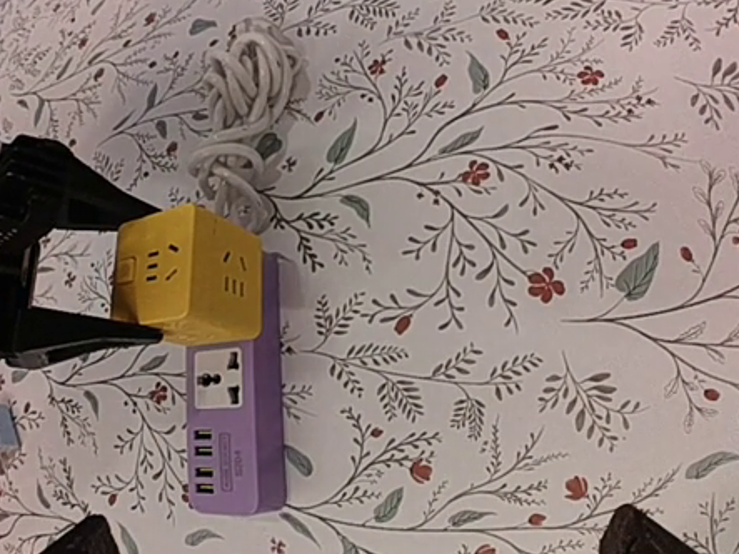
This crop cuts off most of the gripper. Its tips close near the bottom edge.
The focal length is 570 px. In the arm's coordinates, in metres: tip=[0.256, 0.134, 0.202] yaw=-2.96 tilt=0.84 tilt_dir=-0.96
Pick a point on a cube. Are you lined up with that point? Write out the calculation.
Cube: pixel (187, 276)
Where the gripper would land if lowered vertically: (523, 470)
Offset right in the picture ≈ -0.134 m
Offset up in the picture ≈ 0.097 m
Picture right, in the arm's axes = (cos(yaw), sin(yaw)) = (cos(-2.96), sin(-2.96)) = (-0.984, -0.181)
Picture up, in the arm's axes = (-sin(yaw), cos(yaw)) = (0.181, -0.984)
Move = offset right × picture right + offset up × picture up = -0.134 × (-0.984, -0.181) + 0.097 × (0.181, -0.984) = (0.149, -0.071) m
New position = tip + move = (0.256, 0.134) + (0.149, -0.071) = (0.405, 0.063) m
Length of the move = √(0.149² + (-0.071)²) = 0.165 m
Lined up (within 0.02 m)? 0.165 ≥ 0.02, so no
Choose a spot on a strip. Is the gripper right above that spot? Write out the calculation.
Strip: pixel (231, 412)
Where the gripper would land if lowered vertically: (523, 470)
Offset right in the picture ≈ -0.153 m
Offset up in the picture ≈ 0.035 m
Picture right, in the arm's axes = (cos(yaw), sin(yaw)) = (cos(-2.96), sin(-2.96)) = (-0.984, -0.181)
Picture up, in the arm's axes = (-sin(yaw), cos(yaw)) = (0.181, -0.984)
Move = offset right × picture right + offset up × picture up = -0.153 × (-0.984, -0.181) + 0.035 × (0.181, -0.984) = (0.157, -0.007) m
New position = tip + move = (0.256, 0.134) + (0.157, -0.007) = (0.413, 0.127) m
Length of the move = √(0.157² + (-0.007)²) = 0.157 m
Lined up (within 0.02 m)? 0.157 ≥ 0.02, so no
